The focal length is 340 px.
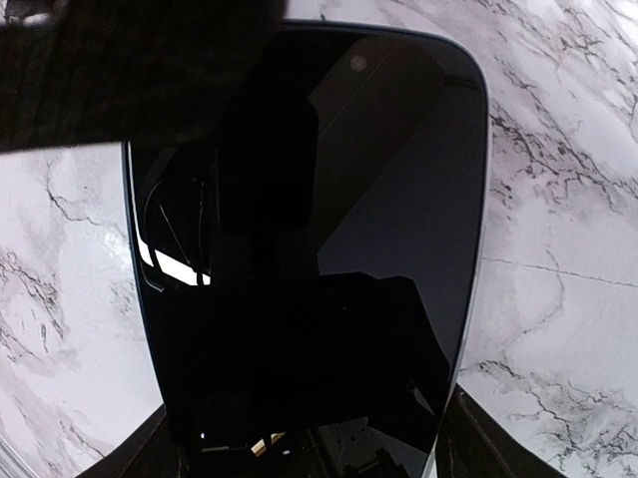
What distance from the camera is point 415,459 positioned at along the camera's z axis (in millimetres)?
89

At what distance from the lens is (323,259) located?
7.3 centimetres

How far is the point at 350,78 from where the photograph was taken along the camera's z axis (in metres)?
0.062

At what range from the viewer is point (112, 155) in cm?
10.2

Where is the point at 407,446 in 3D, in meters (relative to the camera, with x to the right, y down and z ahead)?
(0.026, 0.061, 0.086)

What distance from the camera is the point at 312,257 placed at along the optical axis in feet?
0.237

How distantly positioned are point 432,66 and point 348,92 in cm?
1.9

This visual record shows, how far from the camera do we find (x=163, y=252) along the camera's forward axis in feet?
0.225

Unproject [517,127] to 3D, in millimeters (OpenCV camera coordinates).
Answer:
(65, -36, 96)

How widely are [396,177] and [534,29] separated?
0.093 meters

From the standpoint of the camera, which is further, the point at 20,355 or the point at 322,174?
the point at 20,355

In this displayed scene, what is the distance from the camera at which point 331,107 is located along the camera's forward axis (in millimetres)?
64

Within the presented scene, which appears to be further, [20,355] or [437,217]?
[20,355]

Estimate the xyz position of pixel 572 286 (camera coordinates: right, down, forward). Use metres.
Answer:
(0.089, 0.017, 0.098)

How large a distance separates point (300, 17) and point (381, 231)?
3.06 inches

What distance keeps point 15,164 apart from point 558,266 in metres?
0.215

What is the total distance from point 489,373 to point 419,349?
4.3 centimetres

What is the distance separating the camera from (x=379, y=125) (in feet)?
0.216

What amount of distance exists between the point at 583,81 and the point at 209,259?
0.459ft

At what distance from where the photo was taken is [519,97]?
9.5 centimetres

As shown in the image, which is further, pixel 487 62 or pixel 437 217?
pixel 487 62
